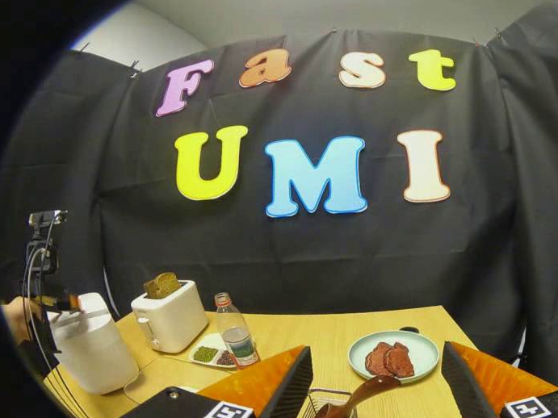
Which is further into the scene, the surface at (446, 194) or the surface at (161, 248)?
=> The surface at (161, 248)
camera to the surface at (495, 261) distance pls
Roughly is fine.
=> 585 mm
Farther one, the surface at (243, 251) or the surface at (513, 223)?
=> The surface at (243, 251)
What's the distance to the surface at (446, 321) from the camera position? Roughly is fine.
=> 530 mm
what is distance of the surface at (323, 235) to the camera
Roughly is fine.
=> 862 mm
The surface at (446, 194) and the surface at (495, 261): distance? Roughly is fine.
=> 308 mm
